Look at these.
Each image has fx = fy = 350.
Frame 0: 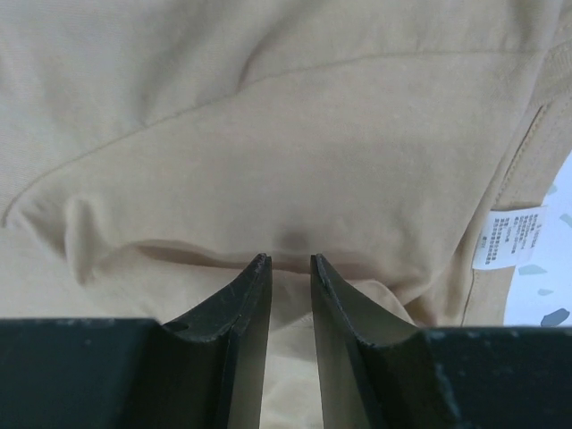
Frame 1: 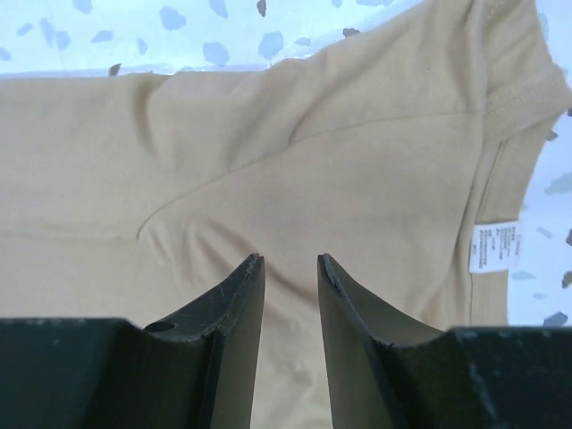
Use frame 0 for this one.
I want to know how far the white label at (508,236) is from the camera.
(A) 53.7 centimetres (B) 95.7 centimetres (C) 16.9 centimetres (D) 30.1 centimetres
C
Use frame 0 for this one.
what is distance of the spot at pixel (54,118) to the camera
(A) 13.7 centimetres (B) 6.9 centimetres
A
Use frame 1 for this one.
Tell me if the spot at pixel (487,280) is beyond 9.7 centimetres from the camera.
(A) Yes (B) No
A
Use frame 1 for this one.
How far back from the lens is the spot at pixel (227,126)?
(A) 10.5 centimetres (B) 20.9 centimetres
B
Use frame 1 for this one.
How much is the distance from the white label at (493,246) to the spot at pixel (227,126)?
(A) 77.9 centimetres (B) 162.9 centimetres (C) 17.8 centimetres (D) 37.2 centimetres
C
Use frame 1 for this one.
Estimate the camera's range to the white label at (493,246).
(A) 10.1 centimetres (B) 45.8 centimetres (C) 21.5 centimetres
C
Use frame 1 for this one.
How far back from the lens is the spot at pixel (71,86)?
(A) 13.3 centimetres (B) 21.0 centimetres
B
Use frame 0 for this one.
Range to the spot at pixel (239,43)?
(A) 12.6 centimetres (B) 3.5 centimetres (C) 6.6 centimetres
A
